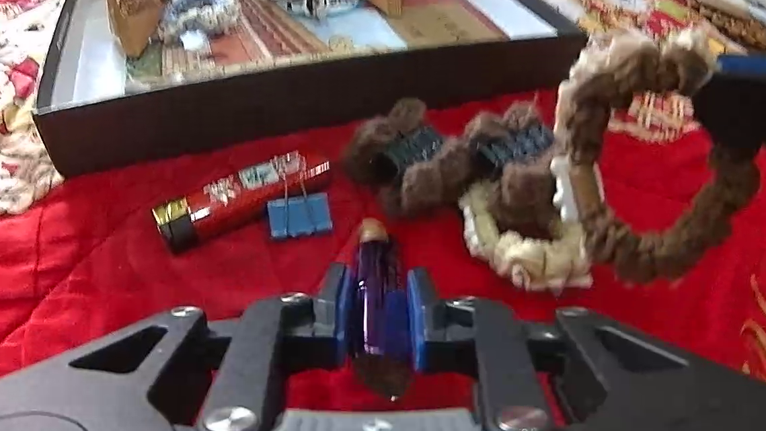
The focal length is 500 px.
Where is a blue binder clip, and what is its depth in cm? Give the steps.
Position in the image: (292, 218)
Edge pixels: (267, 210), (328, 200)
Apparent span = √((328 − 267)² + (210 − 200)²) = 62 px
Real span ≈ 2.6 cm
Depth = focal length × real span / apparent span = 500 × 2.6 / 62 = 21.0 cm
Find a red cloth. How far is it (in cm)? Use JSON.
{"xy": [8, 306], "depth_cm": 15.6}
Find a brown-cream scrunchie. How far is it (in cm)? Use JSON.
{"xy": [621, 66], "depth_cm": 13.1}
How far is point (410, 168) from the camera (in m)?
0.20
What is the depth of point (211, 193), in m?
0.20
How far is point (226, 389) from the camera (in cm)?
6.6
